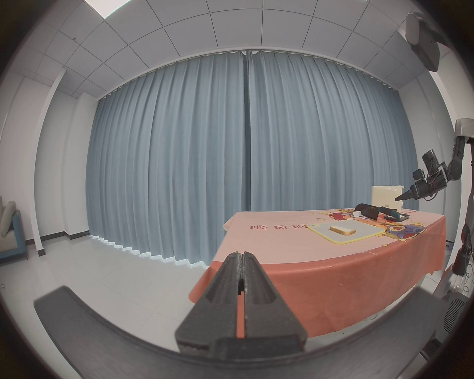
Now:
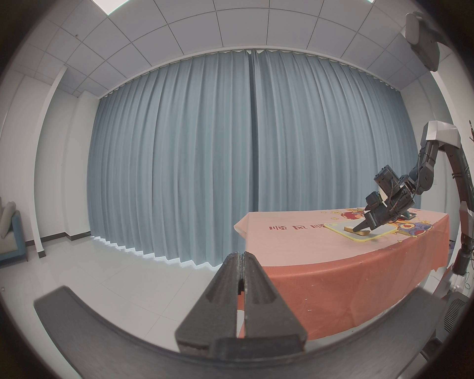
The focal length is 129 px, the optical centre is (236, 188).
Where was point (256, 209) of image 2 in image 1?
[248, 209]
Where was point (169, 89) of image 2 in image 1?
[165, 91]
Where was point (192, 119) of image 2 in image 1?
[187, 120]
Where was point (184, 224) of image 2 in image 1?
[179, 223]
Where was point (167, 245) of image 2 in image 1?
[162, 244]
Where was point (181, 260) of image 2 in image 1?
[177, 259]
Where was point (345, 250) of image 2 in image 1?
[318, 252]
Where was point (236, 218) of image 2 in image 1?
[227, 218]
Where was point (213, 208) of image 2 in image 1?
[206, 208]
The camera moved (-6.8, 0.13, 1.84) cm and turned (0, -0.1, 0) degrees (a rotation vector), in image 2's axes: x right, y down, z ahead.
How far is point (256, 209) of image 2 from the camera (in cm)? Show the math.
In image 1: (248, 209)
Lens distortion: small
With the camera's turn undone = (248, 209) rotated by (0, 0.1, 0) degrees = (248, 209)
Parallax in x = 248 − 256 = -8 px, too small to triangulate
Estimated depth ≈ 125.8 cm
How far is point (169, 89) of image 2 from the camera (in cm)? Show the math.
In image 1: (165, 91)
Lens distortion: too large to triangulate
Estimated depth ≈ 137.5 cm
